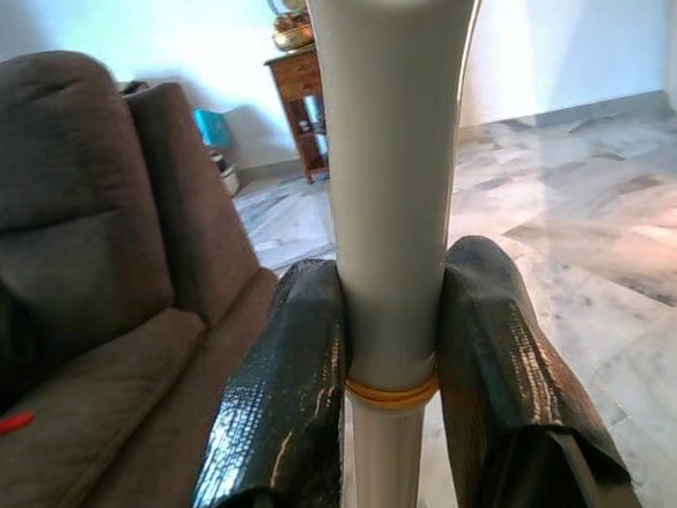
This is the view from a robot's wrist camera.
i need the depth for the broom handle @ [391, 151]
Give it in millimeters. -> 70
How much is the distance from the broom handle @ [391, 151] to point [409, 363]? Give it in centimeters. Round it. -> 4
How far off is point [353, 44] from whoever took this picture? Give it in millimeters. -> 63
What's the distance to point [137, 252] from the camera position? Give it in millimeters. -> 750
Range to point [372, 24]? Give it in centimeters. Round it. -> 6
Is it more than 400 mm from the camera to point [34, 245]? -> Yes
